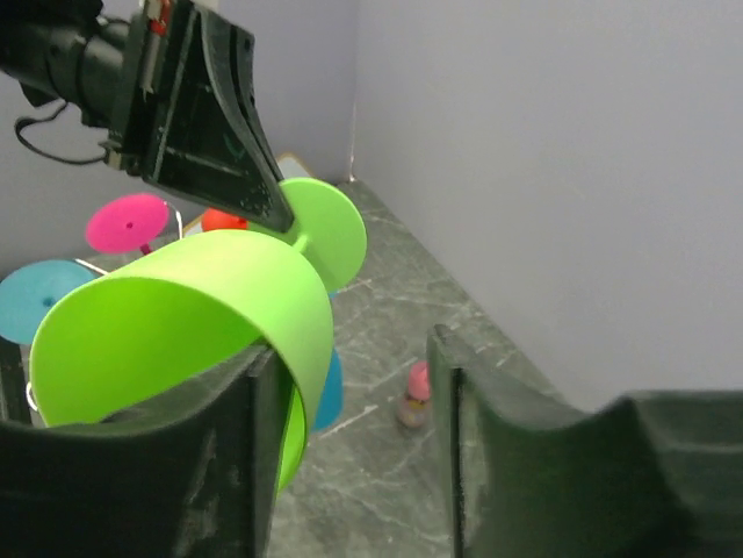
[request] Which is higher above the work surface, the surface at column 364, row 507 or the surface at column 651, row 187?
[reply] The surface at column 651, row 187.
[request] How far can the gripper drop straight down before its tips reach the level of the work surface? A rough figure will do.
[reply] 522 mm.
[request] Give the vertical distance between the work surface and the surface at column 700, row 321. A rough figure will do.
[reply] 273 mm.
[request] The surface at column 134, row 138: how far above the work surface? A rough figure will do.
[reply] 498 mm.
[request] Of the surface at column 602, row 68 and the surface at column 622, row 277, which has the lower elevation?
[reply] The surface at column 622, row 277.
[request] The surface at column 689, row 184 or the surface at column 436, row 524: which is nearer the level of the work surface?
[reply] The surface at column 436, row 524.
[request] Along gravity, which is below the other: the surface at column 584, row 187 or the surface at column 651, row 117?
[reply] The surface at column 584, row 187.
